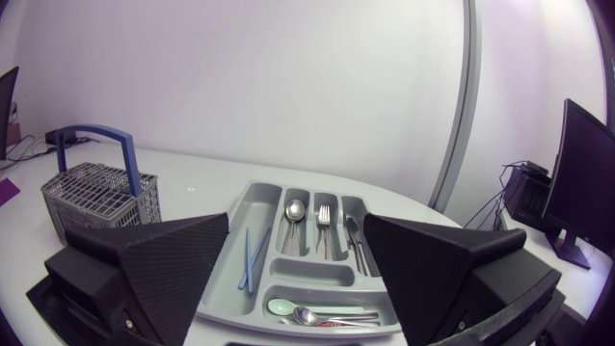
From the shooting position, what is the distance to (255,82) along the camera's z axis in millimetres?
699

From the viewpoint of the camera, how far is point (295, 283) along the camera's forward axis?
27.2cm

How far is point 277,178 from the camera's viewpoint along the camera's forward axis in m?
0.703

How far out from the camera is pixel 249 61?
66.7 cm

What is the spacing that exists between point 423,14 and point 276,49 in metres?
0.631

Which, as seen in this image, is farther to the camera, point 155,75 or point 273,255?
point 155,75

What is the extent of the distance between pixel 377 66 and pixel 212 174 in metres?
0.683

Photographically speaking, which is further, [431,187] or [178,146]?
[431,187]

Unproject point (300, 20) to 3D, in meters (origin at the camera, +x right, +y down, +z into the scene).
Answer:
(-0.020, -0.523, 0.623)

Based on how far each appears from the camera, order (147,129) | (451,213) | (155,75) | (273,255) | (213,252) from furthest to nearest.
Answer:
1. (451,213)
2. (147,129)
3. (155,75)
4. (273,255)
5. (213,252)

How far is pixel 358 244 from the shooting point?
0.430 m

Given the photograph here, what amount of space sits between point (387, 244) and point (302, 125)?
2.364ft

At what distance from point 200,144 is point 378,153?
69.6cm

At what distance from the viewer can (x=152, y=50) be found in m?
0.597

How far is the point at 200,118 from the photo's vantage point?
0.727m

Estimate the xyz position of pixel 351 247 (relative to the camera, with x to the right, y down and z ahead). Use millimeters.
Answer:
(89, 150, 421)

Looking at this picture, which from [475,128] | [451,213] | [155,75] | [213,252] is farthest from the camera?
[451,213]

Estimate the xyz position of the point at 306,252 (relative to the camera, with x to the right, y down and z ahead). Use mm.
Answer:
(-2, 131, 346)

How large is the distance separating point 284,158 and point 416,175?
57.8cm

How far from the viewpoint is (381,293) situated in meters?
0.273

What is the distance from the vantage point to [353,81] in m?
0.724

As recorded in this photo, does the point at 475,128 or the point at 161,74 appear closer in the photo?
the point at 161,74

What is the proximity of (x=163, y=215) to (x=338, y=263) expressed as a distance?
1.216ft
